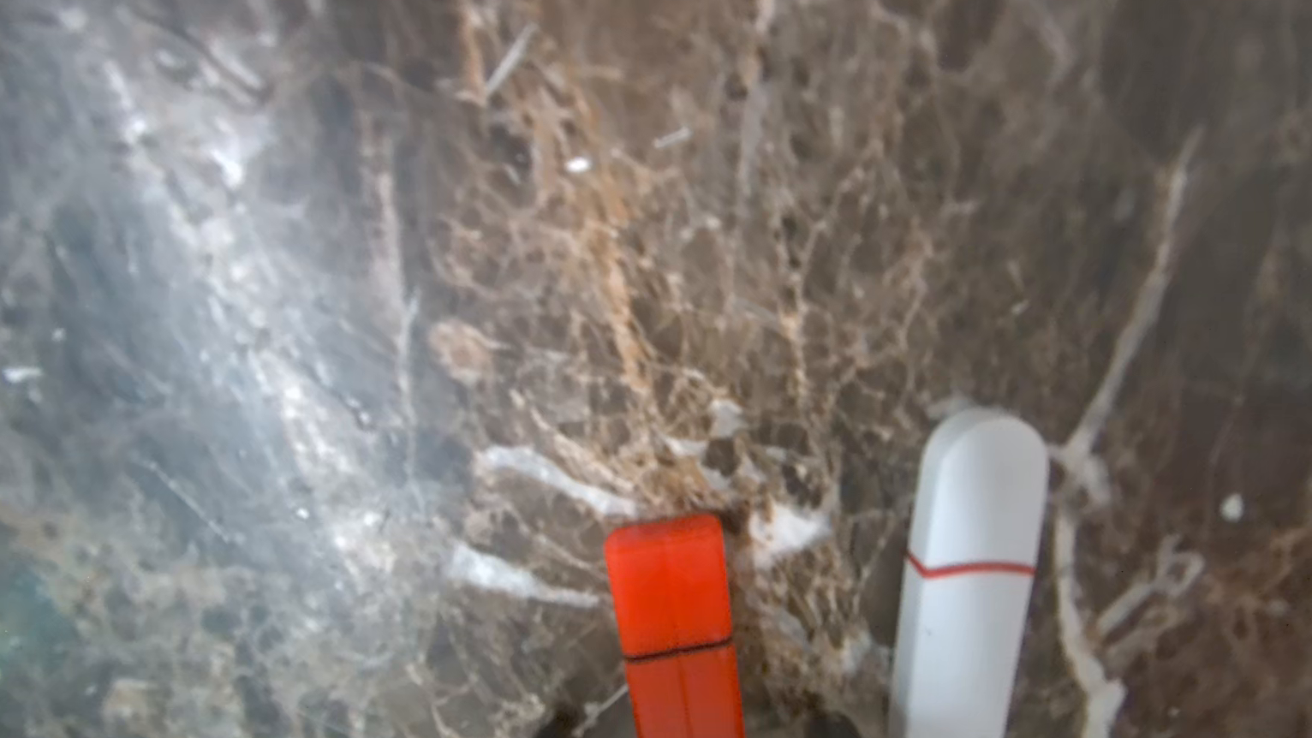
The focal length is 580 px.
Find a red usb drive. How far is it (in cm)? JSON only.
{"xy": [668, 571], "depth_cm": 8.3}
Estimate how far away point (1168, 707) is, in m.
0.107
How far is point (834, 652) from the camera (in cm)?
9.7
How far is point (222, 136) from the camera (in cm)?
7.0
